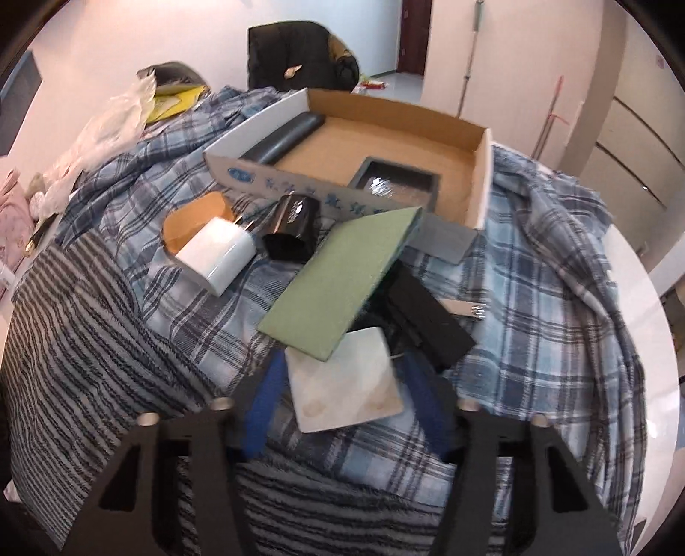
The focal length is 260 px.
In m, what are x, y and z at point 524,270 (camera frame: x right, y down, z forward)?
(0.149, -0.012, 0.176)

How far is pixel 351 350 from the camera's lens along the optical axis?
0.124 meters

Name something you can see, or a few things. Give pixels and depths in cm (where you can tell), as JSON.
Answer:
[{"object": "white square box", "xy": [347, 385], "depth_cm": 11.5}, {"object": "small black tray", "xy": [396, 181], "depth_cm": 21.0}, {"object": "charger", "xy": [218, 252], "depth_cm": 15.3}, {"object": "black adapter", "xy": [293, 229], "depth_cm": 15.9}, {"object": "cardboard box", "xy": [482, 171]}, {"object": "dark cylinder", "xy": [285, 139], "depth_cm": 25.1}]

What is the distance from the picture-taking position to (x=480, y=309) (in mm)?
150

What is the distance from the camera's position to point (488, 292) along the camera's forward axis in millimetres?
159

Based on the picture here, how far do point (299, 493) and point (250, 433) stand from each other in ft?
0.161

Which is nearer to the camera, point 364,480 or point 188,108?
point 364,480

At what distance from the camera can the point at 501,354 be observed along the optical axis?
14.1cm

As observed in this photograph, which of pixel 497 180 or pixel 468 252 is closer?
pixel 468 252

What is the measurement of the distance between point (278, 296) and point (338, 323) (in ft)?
0.219

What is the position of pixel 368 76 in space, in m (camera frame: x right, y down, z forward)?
(0.355, -2.775, 2.654)

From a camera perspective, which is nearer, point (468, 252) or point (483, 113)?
point (468, 252)

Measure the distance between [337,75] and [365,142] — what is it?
1258mm

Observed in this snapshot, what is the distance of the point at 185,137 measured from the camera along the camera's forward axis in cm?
27.6

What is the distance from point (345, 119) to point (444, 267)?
24.4 cm

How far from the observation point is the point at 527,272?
175 mm

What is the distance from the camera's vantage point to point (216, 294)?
6.19 inches

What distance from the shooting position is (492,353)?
14.0 centimetres
